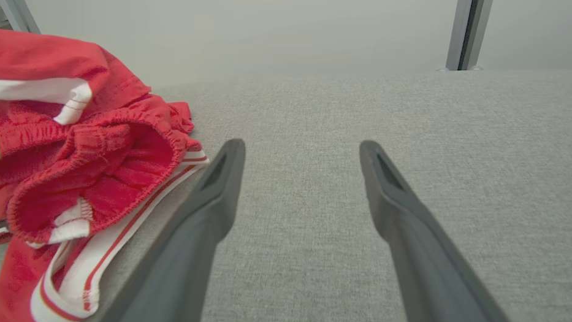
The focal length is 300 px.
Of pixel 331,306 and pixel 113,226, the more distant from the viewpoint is pixel 113,226.
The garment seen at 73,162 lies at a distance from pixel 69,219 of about 48 mm.
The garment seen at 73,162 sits 181 mm from the camera.
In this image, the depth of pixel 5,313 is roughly 182 mm.
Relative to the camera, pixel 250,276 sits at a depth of 192 mm.
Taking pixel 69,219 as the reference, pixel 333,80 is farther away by 179 mm.
